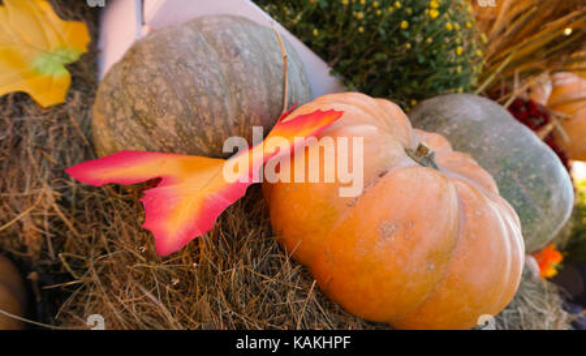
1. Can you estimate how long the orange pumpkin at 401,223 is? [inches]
About 12.0in.
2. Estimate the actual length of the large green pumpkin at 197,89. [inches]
About 10.1in.
